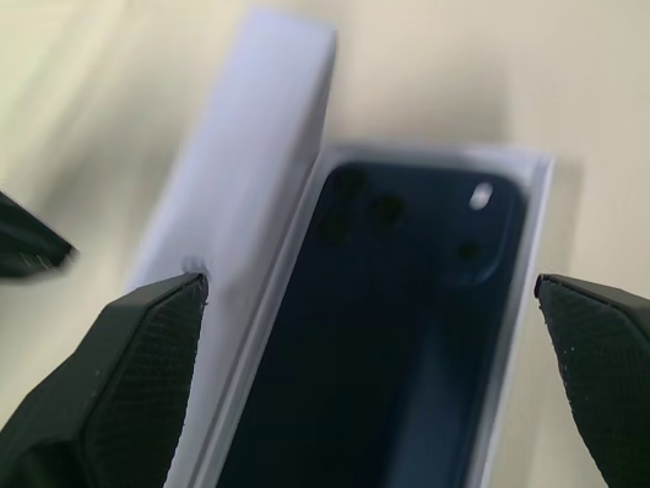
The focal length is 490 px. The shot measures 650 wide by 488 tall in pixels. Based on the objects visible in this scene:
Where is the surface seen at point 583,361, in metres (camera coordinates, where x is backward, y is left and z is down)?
(-0.083, -0.045, 0.020)

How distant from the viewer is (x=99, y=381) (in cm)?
6.1

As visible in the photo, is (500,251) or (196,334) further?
(500,251)

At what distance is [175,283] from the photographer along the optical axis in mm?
89

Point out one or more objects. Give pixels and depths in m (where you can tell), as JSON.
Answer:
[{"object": "phone", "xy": [399, 356]}, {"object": "white box", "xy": [531, 247], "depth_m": 0.147}]

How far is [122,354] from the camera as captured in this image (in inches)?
2.56

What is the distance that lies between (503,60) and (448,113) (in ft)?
0.096

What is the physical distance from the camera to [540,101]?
166 mm

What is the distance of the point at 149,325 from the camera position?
7.2 cm

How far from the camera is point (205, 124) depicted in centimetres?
13.5

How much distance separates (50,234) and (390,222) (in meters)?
0.105

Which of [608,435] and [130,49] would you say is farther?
[130,49]

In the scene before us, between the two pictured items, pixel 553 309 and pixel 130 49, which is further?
pixel 130 49

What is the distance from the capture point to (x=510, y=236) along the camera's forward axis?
14.9 centimetres

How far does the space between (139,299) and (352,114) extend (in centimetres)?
13.8

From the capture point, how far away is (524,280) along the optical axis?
14.3 centimetres

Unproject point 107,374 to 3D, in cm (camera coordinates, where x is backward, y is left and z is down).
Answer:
(-6.2, 2.8, 1.7)

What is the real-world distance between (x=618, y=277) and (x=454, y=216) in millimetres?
50
